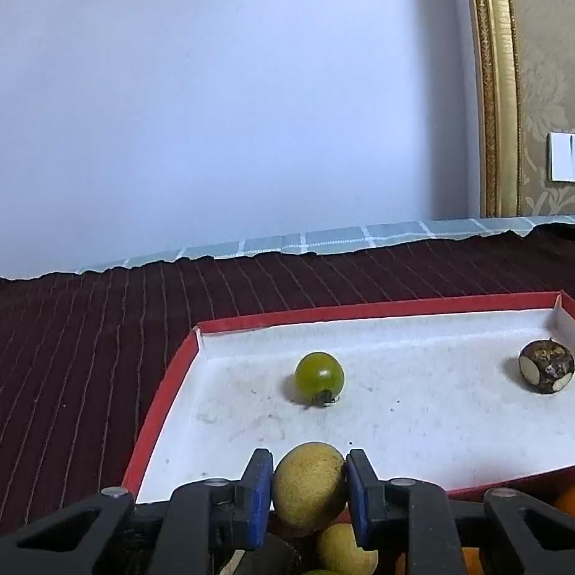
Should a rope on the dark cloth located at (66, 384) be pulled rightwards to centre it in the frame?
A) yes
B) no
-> A) yes
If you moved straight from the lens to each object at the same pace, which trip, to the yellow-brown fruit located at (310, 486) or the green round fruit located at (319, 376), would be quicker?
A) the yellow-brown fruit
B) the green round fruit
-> A) the yellow-brown fruit
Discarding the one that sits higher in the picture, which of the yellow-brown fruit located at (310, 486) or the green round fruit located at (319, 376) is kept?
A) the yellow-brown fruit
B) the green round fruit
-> A) the yellow-brown fruit
